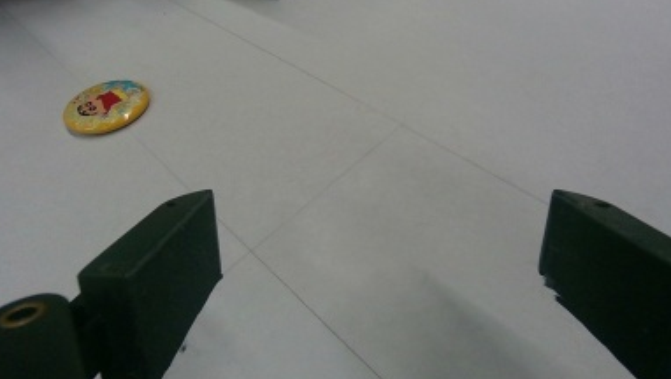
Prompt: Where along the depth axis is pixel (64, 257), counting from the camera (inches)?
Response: Around 6.1 inches.

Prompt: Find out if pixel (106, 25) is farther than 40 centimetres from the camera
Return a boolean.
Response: False

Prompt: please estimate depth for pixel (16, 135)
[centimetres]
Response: 20.6 centimetres or so.

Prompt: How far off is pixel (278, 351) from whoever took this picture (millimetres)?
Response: 125 millimetres from the camera.

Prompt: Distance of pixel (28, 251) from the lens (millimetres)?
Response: Maybe 158 millimetres.

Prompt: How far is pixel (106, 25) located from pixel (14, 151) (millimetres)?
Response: About 126 millimetres, straight-line.

